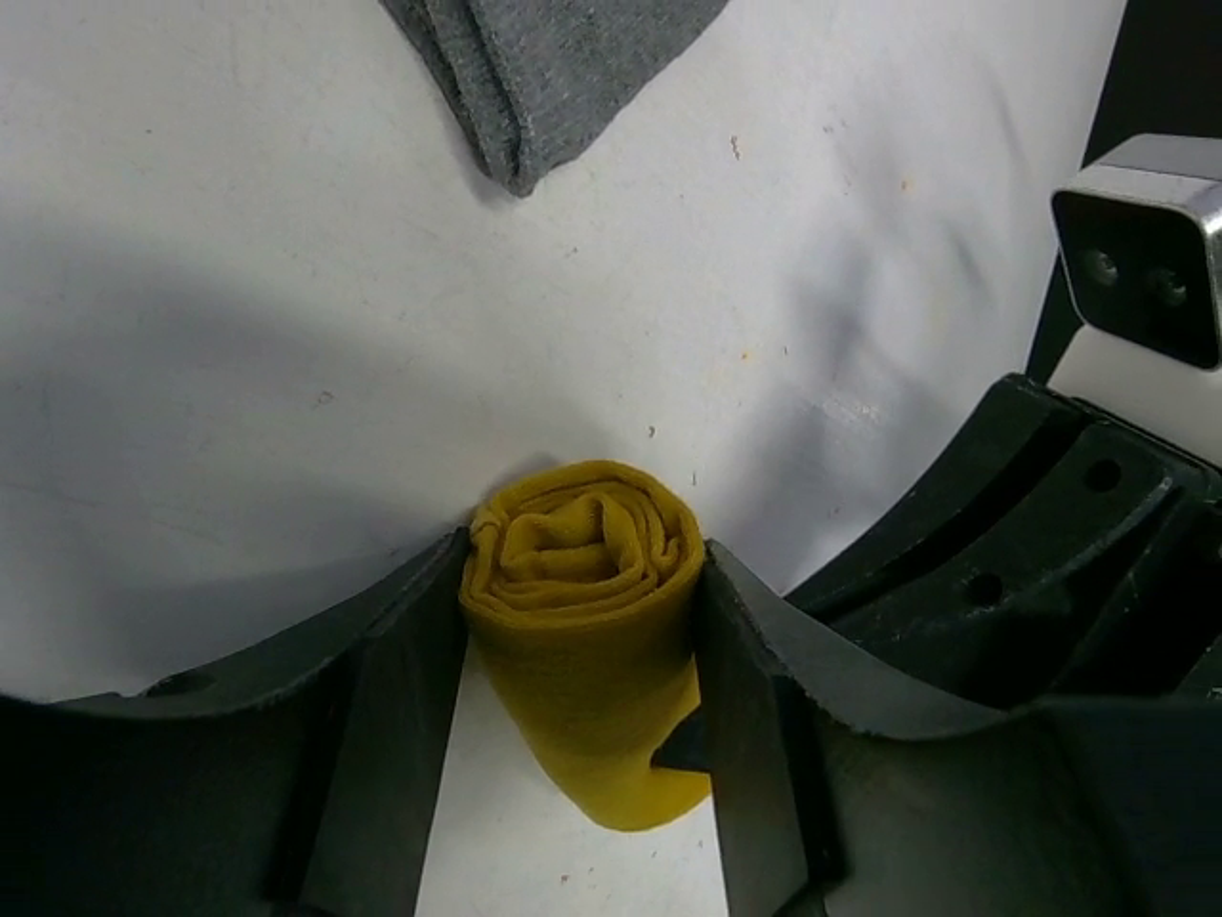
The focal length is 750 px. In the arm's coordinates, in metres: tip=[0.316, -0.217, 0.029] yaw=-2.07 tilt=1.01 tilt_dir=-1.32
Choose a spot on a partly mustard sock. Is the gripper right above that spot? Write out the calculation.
Partly mustard sock: pixel (587, 553)
Going straight down, the gripper lands at: (578, 552)
Error right in the image ≈ -0.002 m
Error up in the image ≈ 0.001 m
Image right, in the arm's axes = (cos(yaw), sin(yaw)) = (cos(-2.07), sin(-2.07)) = (-0.479, -0.878)
Image up, in the arm's axes = (-sin(yaw), cos(yaw)) = (0.878, -0.479)
Move = error right × image right + error up × image up = -0.002 × (-0.479, -0.878) + 0.001 × (0.878, -0.479) = (0.002, 0.001) m
Goal = tip + move = (0.316, -0.217) + (0.002, 0.001) = (0.318, -0.216) m
Distance to move = √(0.002² + 0.001²) = 0.002 m
Lined up (within 0.02 m)? 0.002 < 0.02, so yes
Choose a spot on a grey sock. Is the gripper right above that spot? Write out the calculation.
Grey sock: pixel (537, 75)
Going straight down, the gripper lands at: (578, 552)
Error right in the image ≈ -0.009 m
Error up in the image ≈ 0.085 m
Image right, in the arm's axes = (cos(yaw), sin(yaw)) = (cos(-2.07), sin(-2.07)) = (-0.479, -0.878)
Image up, in the arm's axes = (-sin(yaw), cos(yaw)) = (0.878, -0.479)
Move = error right × image right + error up × image up = -0.009 × (-0.479, -0.878) + 0.085 × (0.878, -0.479) = (0.079, -0.033) m
Goal = tip + move = (0.316, -0.217) + (0.079, -0.033) = (0.395, -0.250) m
Distance to move = √(0.079² + (-0.033)²) = 0.086 m
Lined up (within 0.02 m)? 0.086 ≥ 0.02, so no
